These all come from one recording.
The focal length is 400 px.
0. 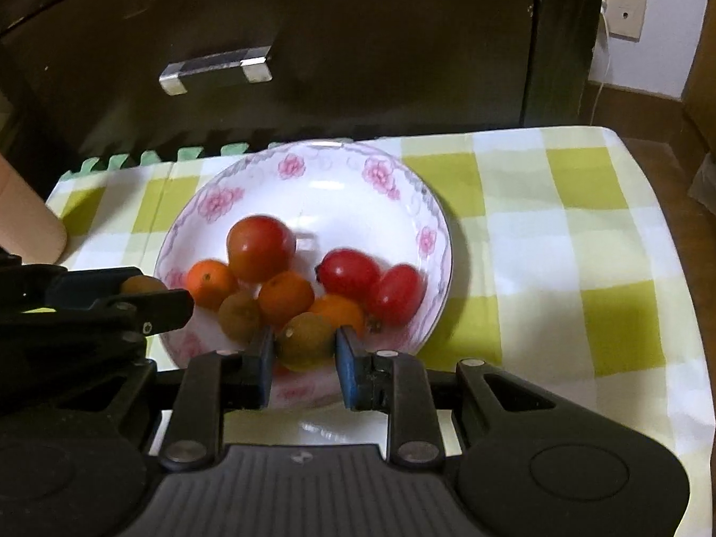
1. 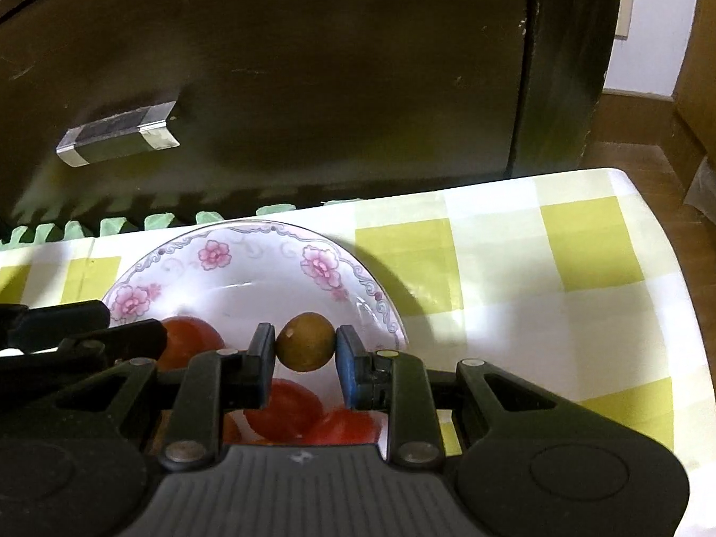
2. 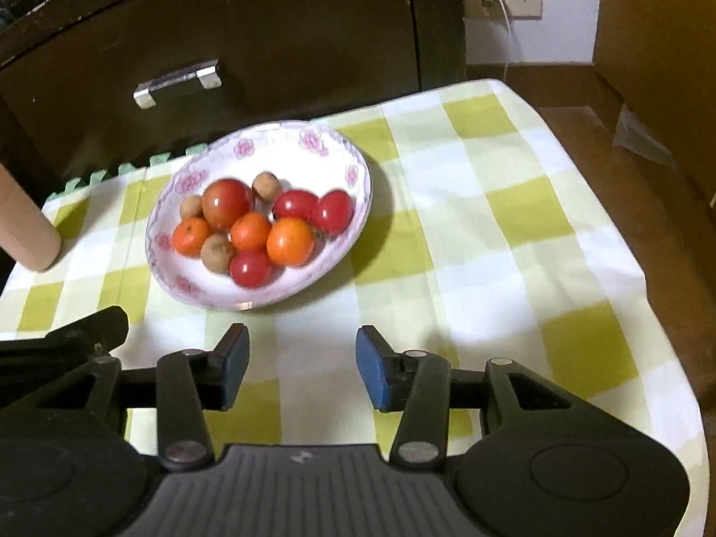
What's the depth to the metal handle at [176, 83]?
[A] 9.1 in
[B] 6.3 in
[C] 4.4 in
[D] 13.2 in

D

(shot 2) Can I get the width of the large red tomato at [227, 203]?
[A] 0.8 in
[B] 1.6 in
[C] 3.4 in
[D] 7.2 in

B

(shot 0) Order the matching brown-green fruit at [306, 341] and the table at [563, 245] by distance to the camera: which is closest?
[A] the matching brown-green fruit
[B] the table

A

